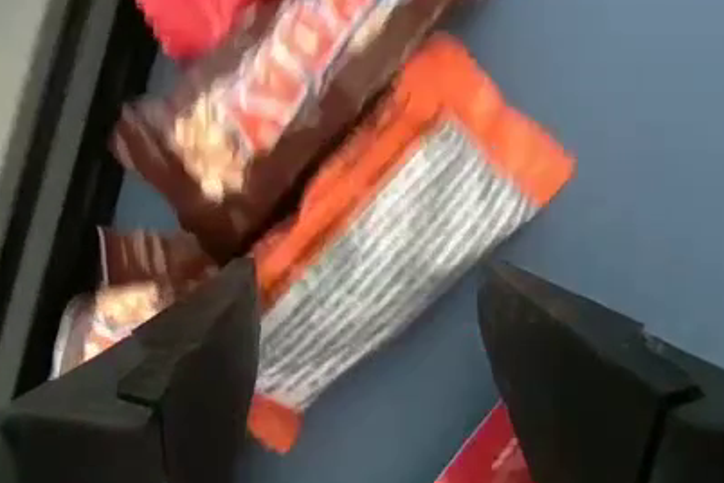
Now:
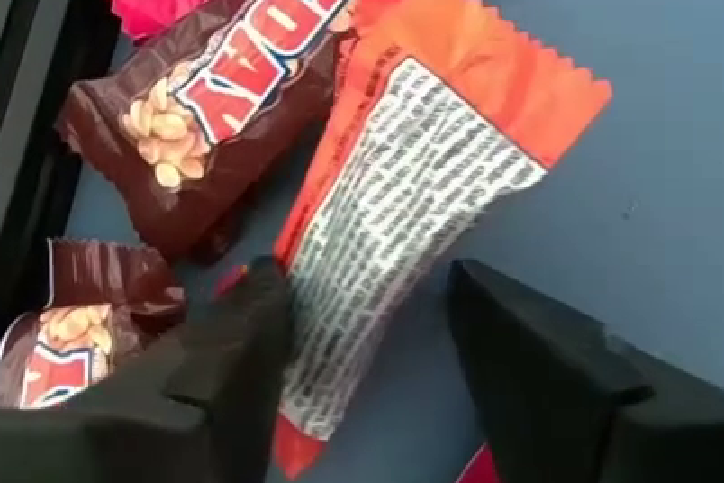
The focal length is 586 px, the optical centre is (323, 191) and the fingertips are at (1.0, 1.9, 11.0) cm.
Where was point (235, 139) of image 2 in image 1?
[270, 151]
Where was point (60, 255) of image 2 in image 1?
[110, 243]
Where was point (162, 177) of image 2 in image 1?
[206, 186]
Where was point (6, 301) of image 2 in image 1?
[63, 278]
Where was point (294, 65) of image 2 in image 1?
[319, 81]
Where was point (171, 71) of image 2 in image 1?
[211, 91]
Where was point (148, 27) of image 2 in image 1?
[186, 46]
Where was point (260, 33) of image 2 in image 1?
[287, 52]
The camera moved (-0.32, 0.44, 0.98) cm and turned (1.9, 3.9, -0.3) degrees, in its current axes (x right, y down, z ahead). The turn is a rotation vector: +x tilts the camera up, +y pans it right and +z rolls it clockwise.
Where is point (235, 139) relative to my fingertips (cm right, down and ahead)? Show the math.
Match in image 1: (270, 151)
Lens distortion: small
Without the rotation = (270, 151) rotated by (-1.9, -3.9, 0.3) degrees = (230, 170)
Parallax in y = 170 - 139 = 31 px
Pixels from centre = 170 - 191 = -21 px
Depth = (focal length * move down - pixels from centre * move ahead) / parallax = (586 * 0.44 - (-21) * 0.98) / 31 = (257.84 - (-20.58)) / 31 = 278.42 / 31 = 9.0 cm
Right of the camera = (x - centre x) * depth / focal length = (235 - 323) * 9.0 / 586 = -1.4 cm
Down from the camera = (y - centre y) * depth / focal length = (139 - 191) * 9.0 / 586 = -0.8 cm
From the fingertips = (right, down, depth) - fingertips = (-1.4, -0.8, 9.0) - (1.0, 1.9, 11.0) = (-2.4, -2.7, -2.0) cm
Between the fingers? no
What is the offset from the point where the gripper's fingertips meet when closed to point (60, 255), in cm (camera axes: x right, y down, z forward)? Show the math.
Match in image 1: (110, 243)
Lens distortion: small
Without the rotation = (110, 243) rotated by (-1.9, -3.9, 0.3) degrees = (62, 263)
Parallax in y = 263 - 255 = 8 px, too small to triangulate
Depth by eye ≈ 10.4 cm
Right of the camera = (x - centre x) * depth / focal length = (60 - 323) * 10.4 / 586 = -4.7 cm
Down from the camera = (y - centre y) * depth / focal length = (255 - 191) * 10.4 / 586 = 1.1 cm
From the fingertips = (right, down, depth) - fingertips = (-4.7, 1.1, 10.4) - (1.0, 1.9, 11.0) = (-5.7, -0.8, -0.6) cm
Between the fingers? no
